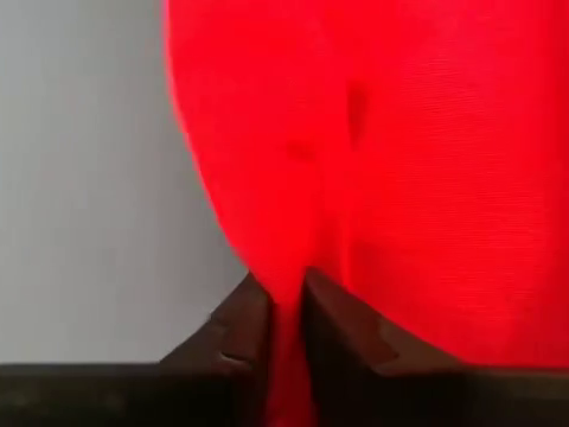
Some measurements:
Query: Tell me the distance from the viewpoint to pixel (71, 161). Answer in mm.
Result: Estimated at 135 mm.
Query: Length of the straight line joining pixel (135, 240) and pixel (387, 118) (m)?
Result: Around 0.091 m, point to point.
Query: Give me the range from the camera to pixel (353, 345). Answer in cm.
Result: Somewhere near 6.6 cm.
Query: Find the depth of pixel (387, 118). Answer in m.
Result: 0.111 m, roughly.
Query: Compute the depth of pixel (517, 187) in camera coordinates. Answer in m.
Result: About 0.109 m.
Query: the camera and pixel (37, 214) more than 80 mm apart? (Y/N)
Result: Y
